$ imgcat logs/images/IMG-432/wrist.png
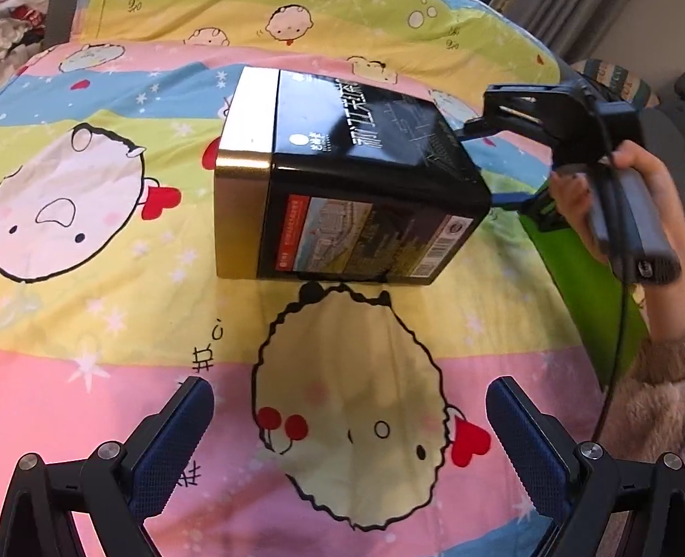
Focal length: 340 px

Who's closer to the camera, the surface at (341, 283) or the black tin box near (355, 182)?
The black tin box near (355, 182)

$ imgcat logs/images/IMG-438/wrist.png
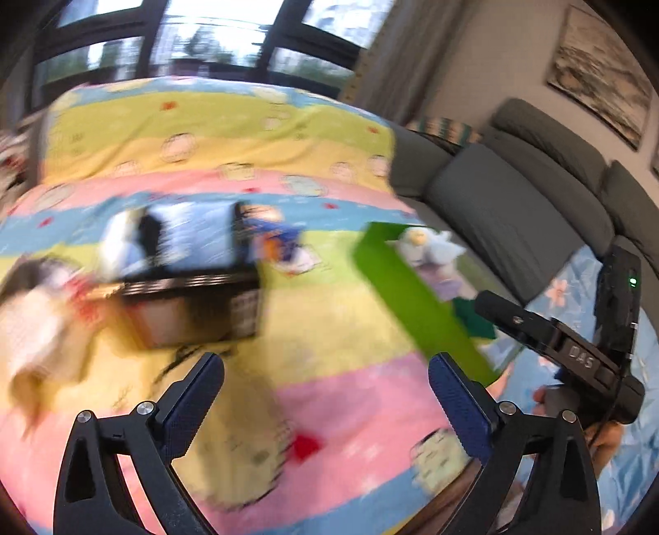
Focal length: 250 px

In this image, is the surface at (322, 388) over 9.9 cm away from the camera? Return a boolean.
True

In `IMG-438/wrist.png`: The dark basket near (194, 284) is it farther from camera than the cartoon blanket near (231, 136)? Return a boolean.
False

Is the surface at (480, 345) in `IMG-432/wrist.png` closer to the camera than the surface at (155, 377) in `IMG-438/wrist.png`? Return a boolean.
False

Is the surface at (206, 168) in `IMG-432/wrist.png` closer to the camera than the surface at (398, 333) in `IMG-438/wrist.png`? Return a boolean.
True

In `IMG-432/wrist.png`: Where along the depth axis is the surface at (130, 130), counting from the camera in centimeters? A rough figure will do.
Approximately 24 cm

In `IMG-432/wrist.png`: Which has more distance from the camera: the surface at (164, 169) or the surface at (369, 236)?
The surface at (164, 169)

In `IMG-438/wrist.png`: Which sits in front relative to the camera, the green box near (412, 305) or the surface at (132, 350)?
The surface at (132, 350)

